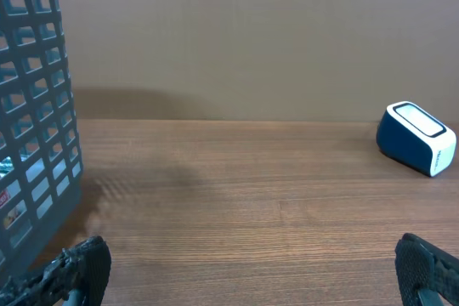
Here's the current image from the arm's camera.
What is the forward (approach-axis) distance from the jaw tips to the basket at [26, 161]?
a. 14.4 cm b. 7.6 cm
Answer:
a
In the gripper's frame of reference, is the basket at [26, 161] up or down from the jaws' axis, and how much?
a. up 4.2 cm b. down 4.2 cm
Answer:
b
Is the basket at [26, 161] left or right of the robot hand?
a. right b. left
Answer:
b
